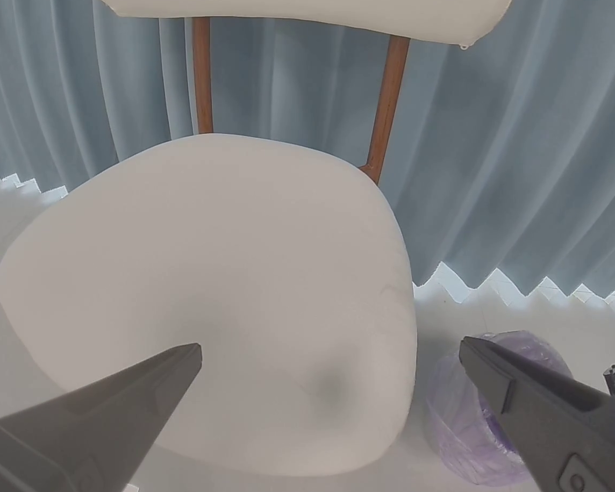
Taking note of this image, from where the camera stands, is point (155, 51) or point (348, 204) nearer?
point (348, 204)

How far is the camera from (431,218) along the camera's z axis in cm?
60.6

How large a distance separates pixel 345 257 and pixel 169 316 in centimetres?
15.3

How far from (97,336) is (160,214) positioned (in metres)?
0.13

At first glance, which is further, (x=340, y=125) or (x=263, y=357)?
(x=340, y=125)

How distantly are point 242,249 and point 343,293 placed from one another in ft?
0.32

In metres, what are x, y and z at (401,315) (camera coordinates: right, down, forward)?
(0.073, 0.056, 0.211)

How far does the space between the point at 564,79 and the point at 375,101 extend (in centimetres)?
38.0

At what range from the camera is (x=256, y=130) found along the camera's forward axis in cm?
54.9

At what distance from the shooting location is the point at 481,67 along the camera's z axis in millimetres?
361

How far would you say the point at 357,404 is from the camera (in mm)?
168

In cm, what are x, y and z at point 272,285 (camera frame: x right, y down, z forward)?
(-2.8, 3.2, 22.4)

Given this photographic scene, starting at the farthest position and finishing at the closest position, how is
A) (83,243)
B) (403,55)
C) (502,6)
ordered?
1. (403,55)
2. (83,243)
3. (502,6)

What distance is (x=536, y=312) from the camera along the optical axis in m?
0.71

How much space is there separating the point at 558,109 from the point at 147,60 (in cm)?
83.1

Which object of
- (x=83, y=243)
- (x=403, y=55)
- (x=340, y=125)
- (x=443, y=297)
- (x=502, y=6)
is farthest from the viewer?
(x=443, y=297)

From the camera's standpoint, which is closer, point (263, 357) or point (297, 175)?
point (263, 357)

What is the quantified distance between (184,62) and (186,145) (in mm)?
207

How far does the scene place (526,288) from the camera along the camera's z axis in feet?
2.30

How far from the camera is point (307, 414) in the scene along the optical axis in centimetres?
16.3

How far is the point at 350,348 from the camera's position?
7.57 inches

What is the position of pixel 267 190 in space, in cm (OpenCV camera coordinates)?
(-4.5, -6.2, 30.8)

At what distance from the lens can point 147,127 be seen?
569mm
